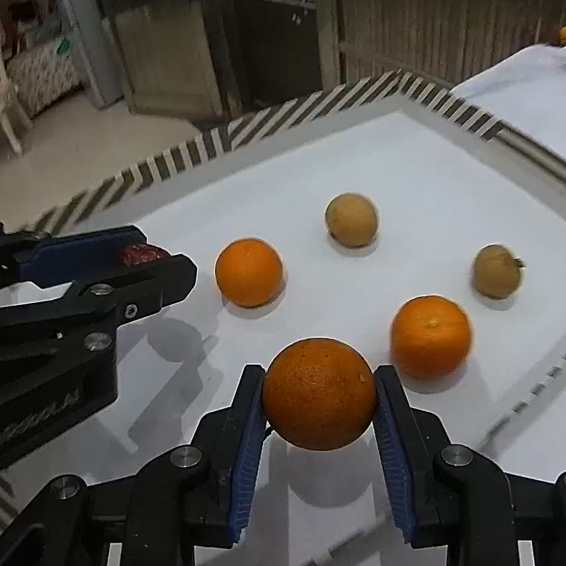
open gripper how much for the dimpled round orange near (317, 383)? 3.0 centimetres
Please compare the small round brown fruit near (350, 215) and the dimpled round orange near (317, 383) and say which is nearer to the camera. the dimpled round orange
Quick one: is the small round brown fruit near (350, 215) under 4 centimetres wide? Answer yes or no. yes
